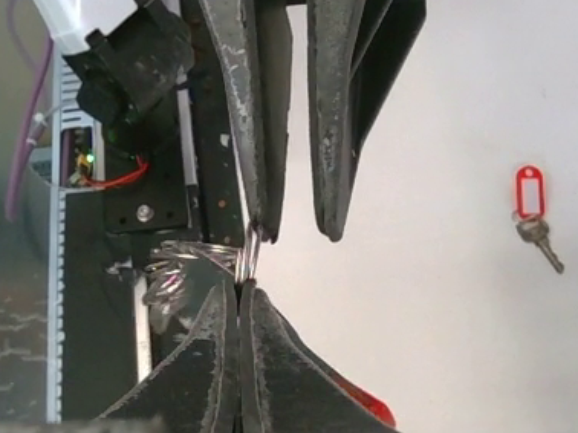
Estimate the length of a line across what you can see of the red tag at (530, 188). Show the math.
True span ≈ 4.4 cm
Edges: (530, 166), (530, 216)
Span in the image = 216 − 166 = 50 px
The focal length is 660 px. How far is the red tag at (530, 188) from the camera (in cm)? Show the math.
Distance from the camera = focal length × true span ÷ span in the image = 660 × 4.4 ÷ 50 = 58.1 cm
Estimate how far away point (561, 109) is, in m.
0.61
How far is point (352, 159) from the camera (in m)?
0.16
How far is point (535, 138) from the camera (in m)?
0.59
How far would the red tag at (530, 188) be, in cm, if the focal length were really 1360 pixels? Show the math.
Distance from the camera = focal length × true span ÷ span in the image = 1360 × 4.4 ÷ 50 = 119.7 cm
